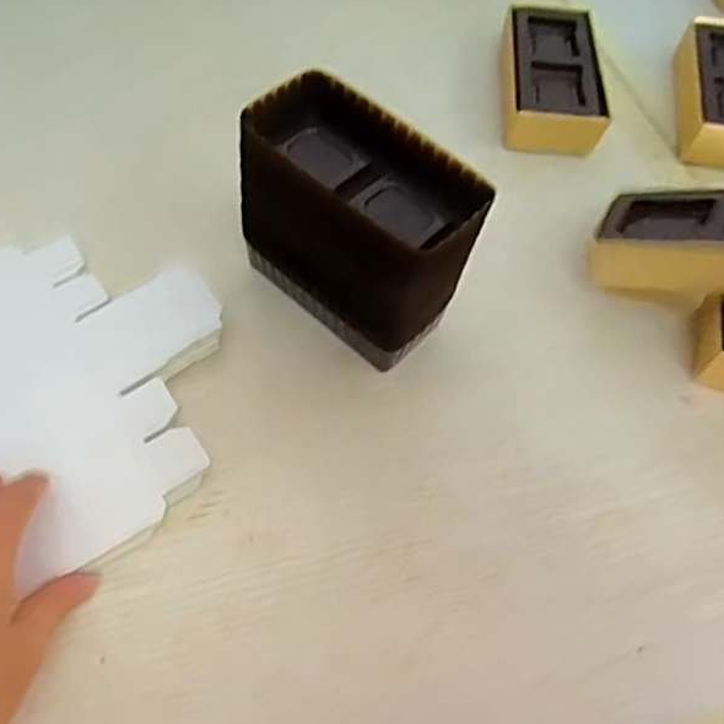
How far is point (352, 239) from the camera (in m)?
0.32
